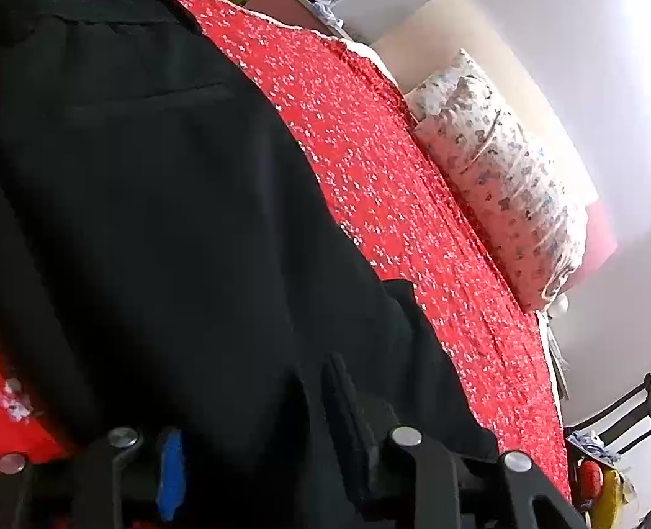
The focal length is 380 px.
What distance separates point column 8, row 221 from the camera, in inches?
3.1 in.
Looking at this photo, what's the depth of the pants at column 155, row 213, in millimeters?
Approximately 112 mm.
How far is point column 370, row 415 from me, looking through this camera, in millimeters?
87 mm from the camera.
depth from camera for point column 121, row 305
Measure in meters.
It's 0.090 m away.
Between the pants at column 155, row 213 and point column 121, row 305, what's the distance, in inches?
Approximately 1.4 in.
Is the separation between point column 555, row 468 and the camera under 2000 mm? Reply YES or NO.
YES
